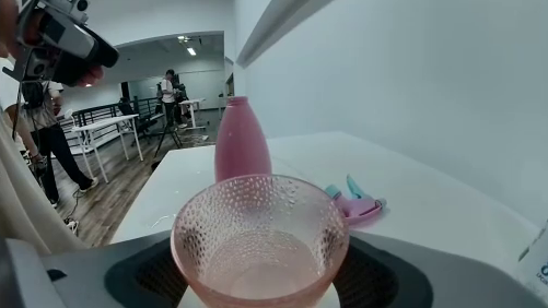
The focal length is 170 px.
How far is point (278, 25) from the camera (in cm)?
118.4
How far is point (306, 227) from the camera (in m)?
0.086
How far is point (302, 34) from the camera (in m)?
0.852
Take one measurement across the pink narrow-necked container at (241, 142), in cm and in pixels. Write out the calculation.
Physical span ≈ 5.7 cm
Opposite edges: (217, 140), (262, 134)
Span in pixels = sqrt((262 - 217)^2 + (140 - 134)^2) = 45 px
